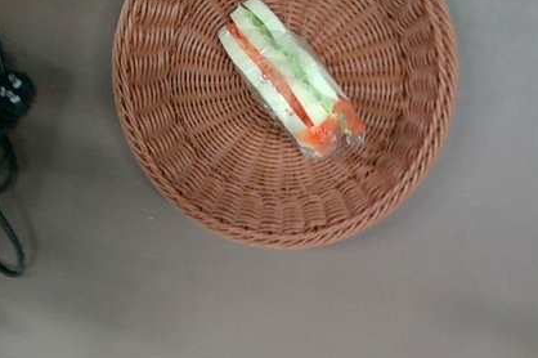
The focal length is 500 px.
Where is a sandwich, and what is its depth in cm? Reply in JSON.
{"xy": [290, 79], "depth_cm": 40.0}
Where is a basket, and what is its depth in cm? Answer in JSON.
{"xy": [182, 142], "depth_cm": 47.3}
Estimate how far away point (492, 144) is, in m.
0.476
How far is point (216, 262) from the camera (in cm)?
53.5
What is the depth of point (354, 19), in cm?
44.0
